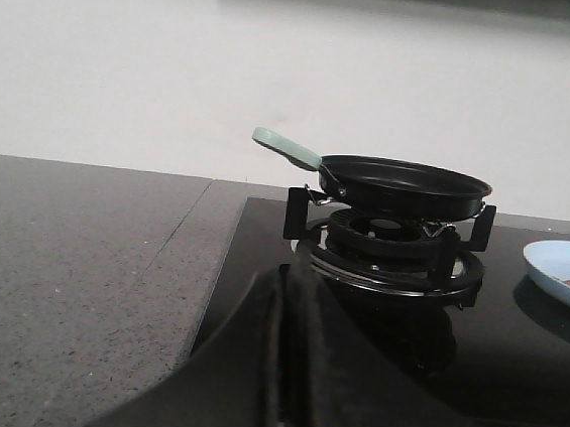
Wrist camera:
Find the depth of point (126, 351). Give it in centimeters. That's 30.0 centimeters.
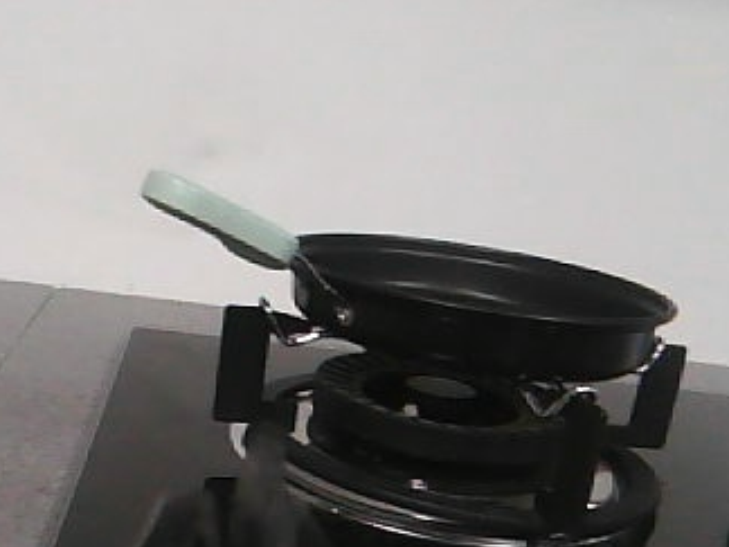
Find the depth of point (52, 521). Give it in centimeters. That's 38.2 centimeters.
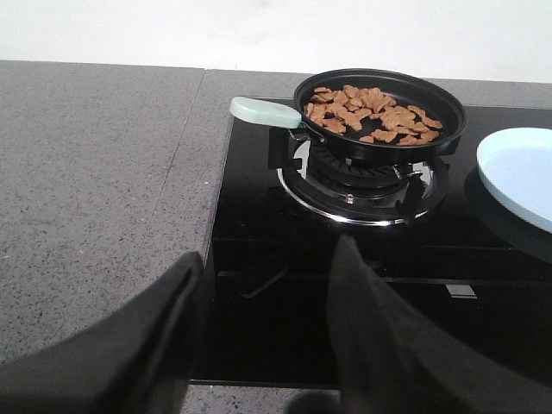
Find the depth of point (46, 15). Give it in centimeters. That's 63.3 centimeters.
